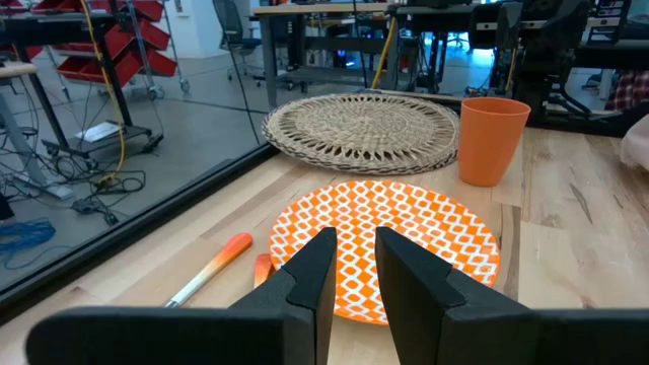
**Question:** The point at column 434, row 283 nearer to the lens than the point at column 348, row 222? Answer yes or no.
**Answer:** Yes

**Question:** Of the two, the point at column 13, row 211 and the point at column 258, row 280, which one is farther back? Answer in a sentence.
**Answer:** Comparing the point at column 258, row 280 and the point at column 13, row 211, the more distant object is the point at column 13, row 211.

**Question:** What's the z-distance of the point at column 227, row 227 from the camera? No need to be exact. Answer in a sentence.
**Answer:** The camera is separated from the point at column 227, row 227 by 363 mm.

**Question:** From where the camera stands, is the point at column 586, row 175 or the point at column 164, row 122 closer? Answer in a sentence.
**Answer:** Comparing the point at column 586, row 175 and the point at column 164, row 122, the smaller distance from the camera belongs to the point at column 586, row 175.

